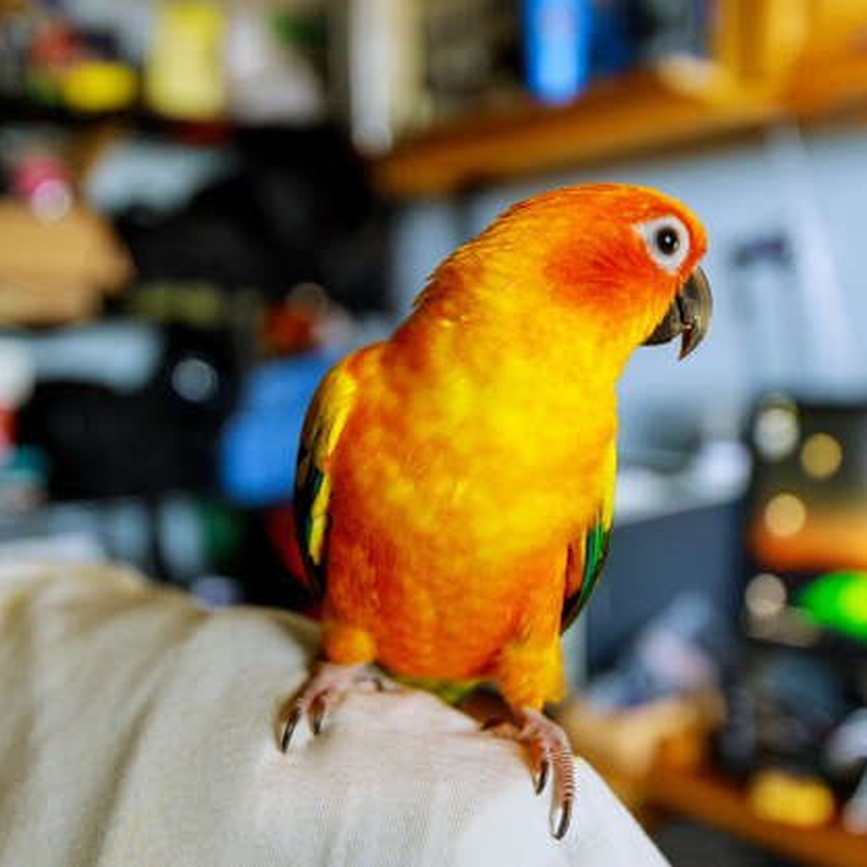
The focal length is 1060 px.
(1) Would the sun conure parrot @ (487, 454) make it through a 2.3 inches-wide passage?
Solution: nope
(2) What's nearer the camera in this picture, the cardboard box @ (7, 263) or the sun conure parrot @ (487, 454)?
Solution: the sun conure parrot
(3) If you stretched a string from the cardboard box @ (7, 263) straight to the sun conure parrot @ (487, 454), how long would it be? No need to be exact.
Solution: 36 inches
